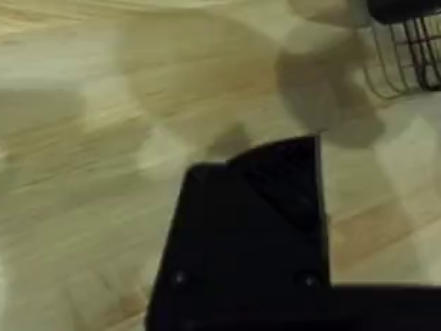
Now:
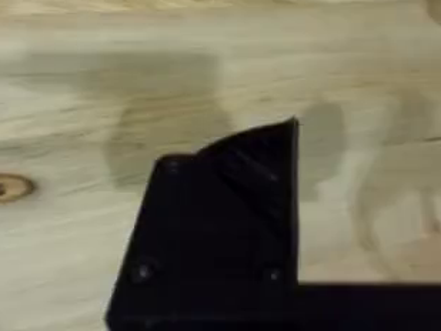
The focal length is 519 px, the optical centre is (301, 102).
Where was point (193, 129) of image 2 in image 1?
[52, 164]
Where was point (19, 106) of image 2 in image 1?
out of view
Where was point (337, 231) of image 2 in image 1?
hidden
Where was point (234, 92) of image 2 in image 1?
[95, 116]
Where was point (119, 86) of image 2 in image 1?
out of view
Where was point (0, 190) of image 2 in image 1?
out of view
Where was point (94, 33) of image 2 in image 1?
out of view
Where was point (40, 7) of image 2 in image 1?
out of view
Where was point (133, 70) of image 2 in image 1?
out of view
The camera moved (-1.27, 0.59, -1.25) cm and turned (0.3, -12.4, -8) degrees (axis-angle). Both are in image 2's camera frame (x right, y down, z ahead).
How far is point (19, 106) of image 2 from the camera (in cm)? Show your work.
Same point in image 1: out of view, so can't triangulate
Estimated depth ≈ 38.3 cm
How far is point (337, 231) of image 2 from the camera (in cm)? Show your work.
Same point in image 1: hidden, so can't triangulate
Estimated depth ≈ 46.2 cm
